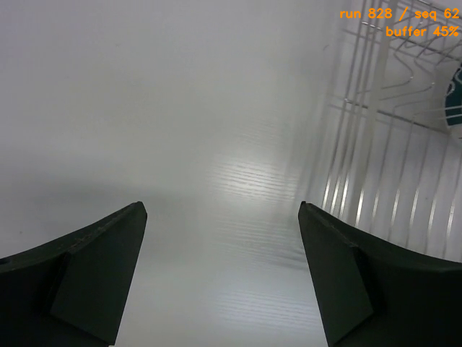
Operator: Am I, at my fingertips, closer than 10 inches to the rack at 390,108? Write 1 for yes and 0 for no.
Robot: 0
